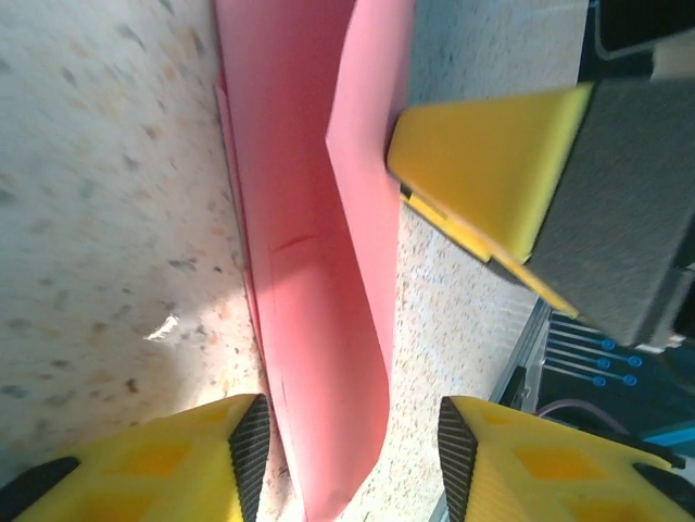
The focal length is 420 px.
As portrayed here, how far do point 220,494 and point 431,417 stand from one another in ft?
0.695

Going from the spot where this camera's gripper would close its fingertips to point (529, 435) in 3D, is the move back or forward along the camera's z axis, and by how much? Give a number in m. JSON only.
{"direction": "back", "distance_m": 0.023}

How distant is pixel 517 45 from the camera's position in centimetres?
26.0

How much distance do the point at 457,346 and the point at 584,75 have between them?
45.4 centimetres

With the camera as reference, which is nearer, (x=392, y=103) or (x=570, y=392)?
(x=392, y=103)

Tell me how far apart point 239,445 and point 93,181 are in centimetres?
5.1

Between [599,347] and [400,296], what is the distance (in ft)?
2.041

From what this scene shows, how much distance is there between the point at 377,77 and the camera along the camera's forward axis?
0.310 ft

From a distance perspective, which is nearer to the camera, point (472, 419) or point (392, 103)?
point (472, 419)

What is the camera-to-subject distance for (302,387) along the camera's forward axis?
5.01 inches

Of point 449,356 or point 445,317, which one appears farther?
point 449,356

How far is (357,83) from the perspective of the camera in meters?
0.089

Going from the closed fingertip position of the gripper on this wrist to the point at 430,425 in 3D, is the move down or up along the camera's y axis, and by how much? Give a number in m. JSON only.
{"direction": "down", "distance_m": 0.066}

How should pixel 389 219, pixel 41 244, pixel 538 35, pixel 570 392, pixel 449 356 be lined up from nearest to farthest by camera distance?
pixel 41 244 → pixel 389 219 → pixel 449 356 → pixel 538 35 → pixel 570 392

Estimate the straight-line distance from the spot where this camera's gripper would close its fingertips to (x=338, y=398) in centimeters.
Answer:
3.9

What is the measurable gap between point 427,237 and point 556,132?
118 mm

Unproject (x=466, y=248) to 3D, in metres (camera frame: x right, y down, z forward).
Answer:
(0.044, -0.004, 0.157)

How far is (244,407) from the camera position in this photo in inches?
3.16

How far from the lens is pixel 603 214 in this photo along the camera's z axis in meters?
0.084

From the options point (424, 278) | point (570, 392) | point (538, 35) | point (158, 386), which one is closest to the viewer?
point (158, 386)

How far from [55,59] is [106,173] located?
0.018m

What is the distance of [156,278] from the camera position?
8.4 centimetres

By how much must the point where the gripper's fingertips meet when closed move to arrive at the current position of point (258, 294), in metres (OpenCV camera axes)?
(-0.024, -0.026, 0.015)

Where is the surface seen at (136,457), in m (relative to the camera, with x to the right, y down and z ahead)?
(-0.033, 0.031, 0.066)

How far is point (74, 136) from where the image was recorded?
6.7cm

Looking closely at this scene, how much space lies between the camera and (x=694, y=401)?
611 millimetres

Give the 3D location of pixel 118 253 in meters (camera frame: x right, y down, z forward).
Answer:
(-0.042, -0.001, 0.077)
